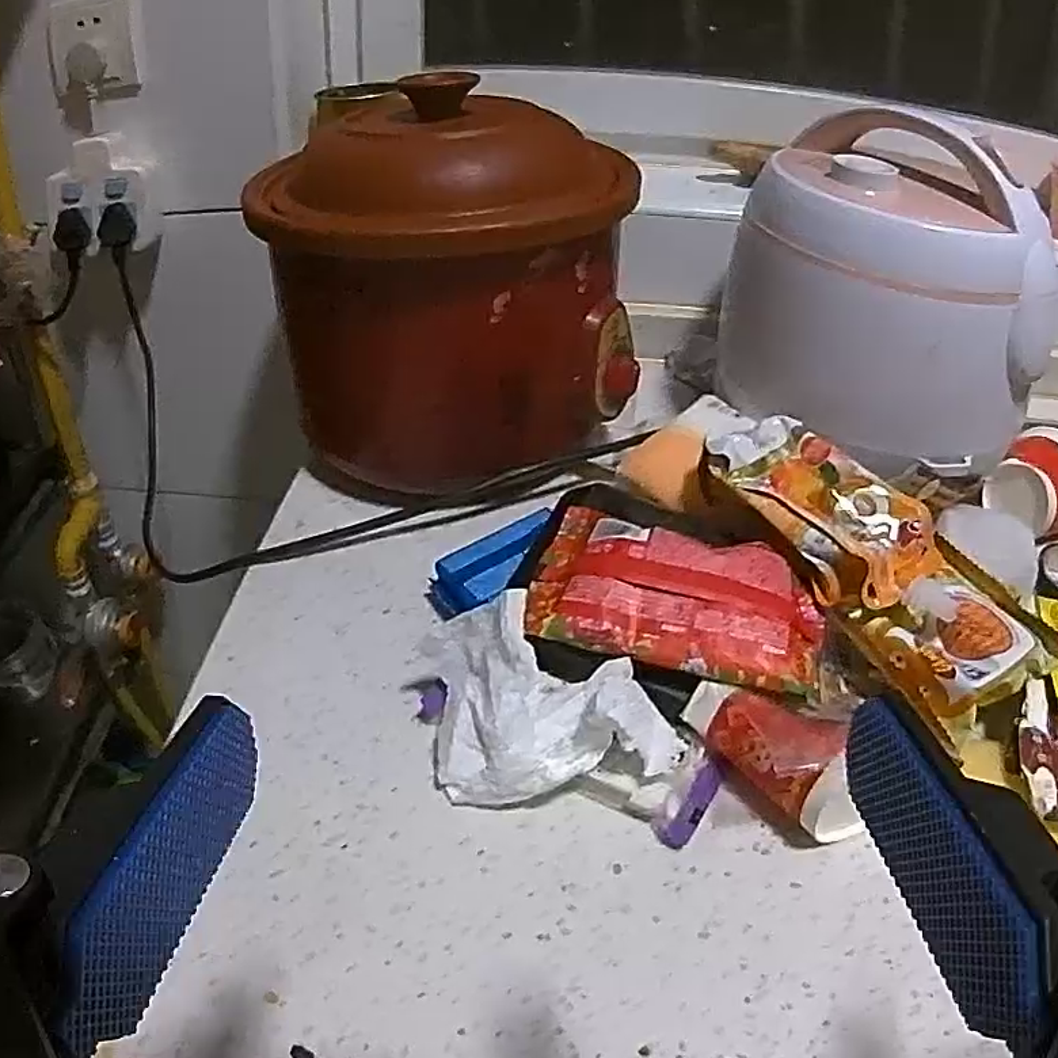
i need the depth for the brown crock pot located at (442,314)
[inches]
16.3in.

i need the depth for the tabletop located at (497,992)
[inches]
10.6in.

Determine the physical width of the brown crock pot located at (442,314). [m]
I'd say 0.198m.

